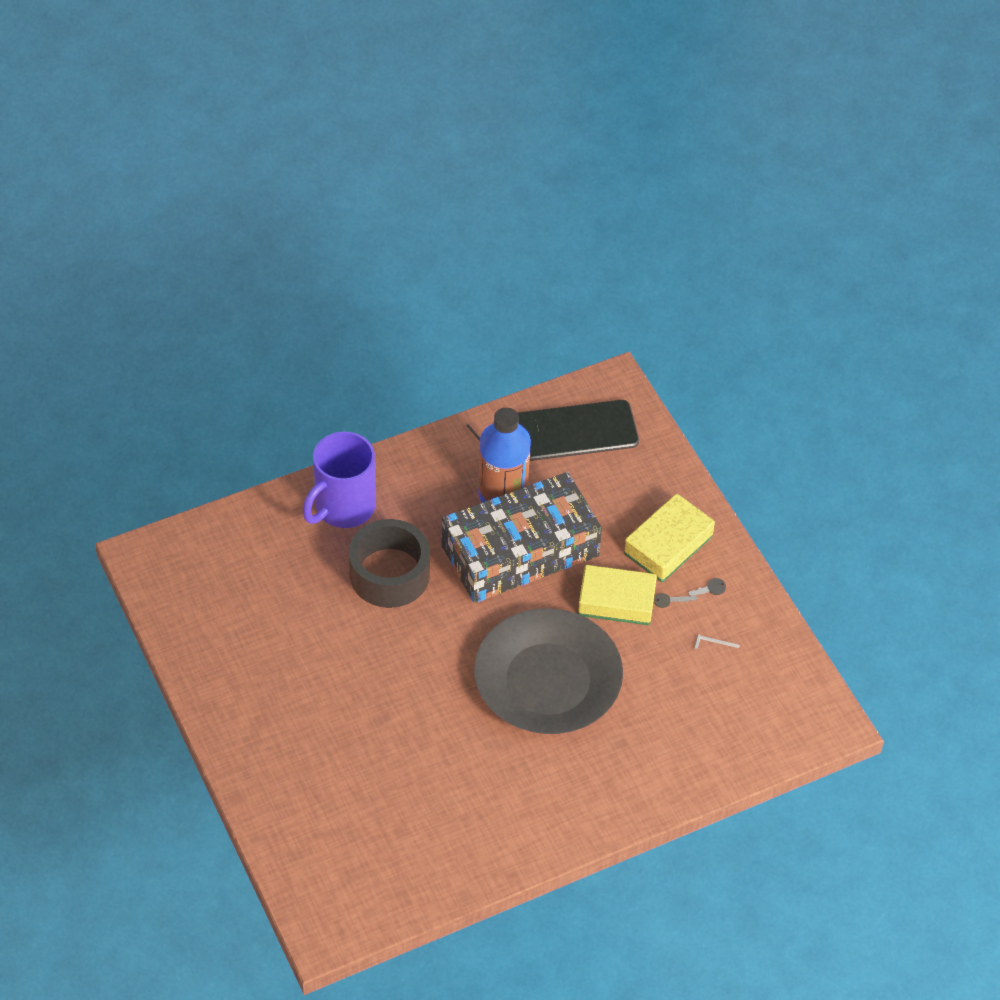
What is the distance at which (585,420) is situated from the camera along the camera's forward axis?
10.801ft

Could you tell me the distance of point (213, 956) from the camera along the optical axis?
11.981 feet

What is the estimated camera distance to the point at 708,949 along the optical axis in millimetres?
3678

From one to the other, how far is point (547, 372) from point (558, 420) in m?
1.011

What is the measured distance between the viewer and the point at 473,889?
2.903m

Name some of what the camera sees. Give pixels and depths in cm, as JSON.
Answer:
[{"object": "box", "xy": [521, 537], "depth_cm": 311.5}, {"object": "key", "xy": [666, 599], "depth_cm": 313.9}]

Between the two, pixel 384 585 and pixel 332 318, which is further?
pixel 332 318

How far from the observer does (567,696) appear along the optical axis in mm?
3052

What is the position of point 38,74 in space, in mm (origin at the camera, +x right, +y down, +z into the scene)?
(-835, -769, 4675)

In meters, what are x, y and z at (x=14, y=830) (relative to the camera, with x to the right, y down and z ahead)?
(-0.706, 0.481, 3.762)

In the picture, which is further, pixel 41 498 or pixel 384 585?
pixel 41 498

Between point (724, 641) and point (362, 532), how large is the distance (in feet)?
1.496

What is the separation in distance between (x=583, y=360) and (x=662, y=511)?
116.2 cm

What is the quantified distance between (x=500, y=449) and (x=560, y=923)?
0.884 m

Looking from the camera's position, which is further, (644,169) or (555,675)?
(644,169)

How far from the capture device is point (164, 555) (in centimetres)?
316.1

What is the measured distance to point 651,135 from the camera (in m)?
4.625

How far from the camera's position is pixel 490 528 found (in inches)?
122.91
